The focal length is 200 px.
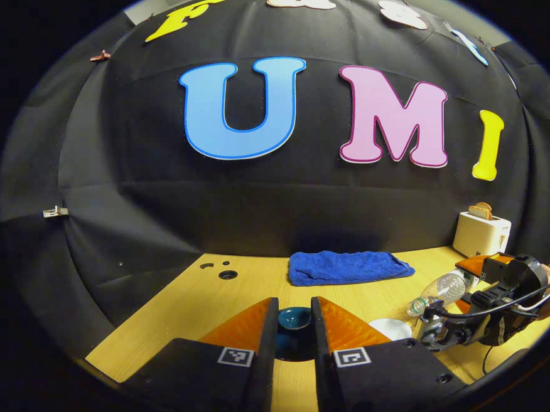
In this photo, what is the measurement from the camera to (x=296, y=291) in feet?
1.380

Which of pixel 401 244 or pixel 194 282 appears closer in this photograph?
pixel 194 282

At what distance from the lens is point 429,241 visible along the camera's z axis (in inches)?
20.33

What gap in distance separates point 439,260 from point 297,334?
2.052ft

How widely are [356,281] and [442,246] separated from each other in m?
0.427

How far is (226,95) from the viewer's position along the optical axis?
39.8 centimetres

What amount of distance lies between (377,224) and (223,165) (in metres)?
0.453

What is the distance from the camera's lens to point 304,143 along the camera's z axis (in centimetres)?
44.1

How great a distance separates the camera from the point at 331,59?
0.359 m

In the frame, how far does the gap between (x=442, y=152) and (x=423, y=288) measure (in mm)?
427

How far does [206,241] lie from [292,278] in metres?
0.292

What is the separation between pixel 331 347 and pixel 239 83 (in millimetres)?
531

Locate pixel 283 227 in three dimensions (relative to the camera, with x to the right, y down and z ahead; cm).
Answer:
(2.3, 6.7, 54.2)

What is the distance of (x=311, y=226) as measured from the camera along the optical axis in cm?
53.5

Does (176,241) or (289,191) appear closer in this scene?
(289,191)

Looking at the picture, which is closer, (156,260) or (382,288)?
(382,288)

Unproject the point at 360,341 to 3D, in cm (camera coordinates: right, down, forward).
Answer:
(4.0, 7.7, 7.0)

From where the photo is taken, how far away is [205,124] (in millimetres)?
414

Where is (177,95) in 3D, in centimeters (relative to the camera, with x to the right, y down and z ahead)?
(-25.3, -31.6, 38.7)

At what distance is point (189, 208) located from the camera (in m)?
0.513

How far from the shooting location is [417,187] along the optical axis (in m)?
0.455
